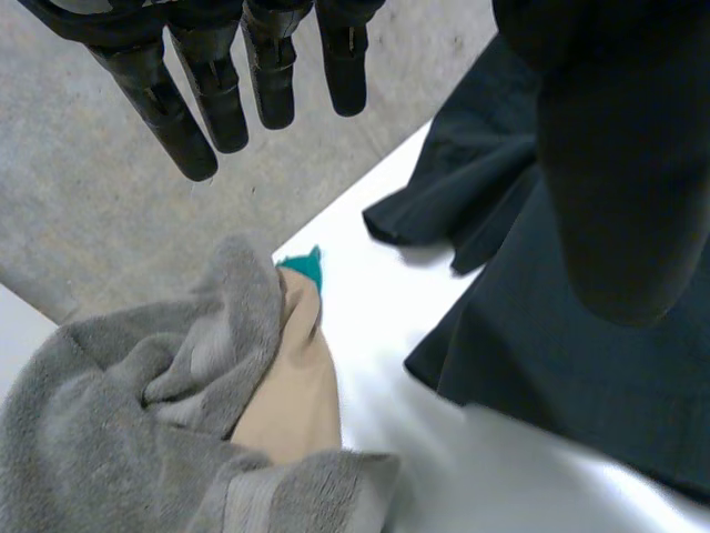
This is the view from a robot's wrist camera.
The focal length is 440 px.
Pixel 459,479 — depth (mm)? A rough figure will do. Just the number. 246
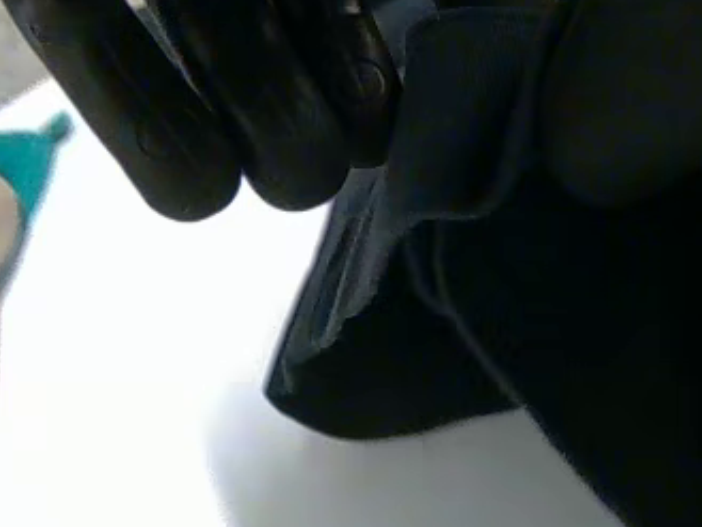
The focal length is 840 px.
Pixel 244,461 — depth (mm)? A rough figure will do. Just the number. 224
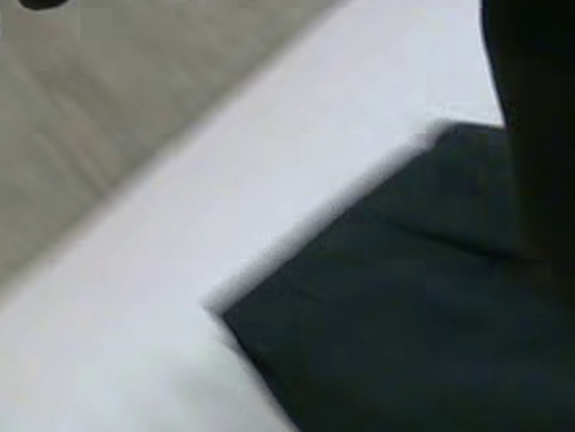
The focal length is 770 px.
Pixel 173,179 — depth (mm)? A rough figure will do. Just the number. 624
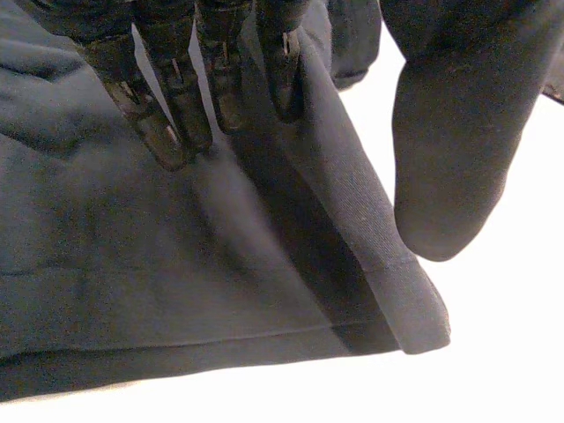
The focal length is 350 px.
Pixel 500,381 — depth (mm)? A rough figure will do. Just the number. 187
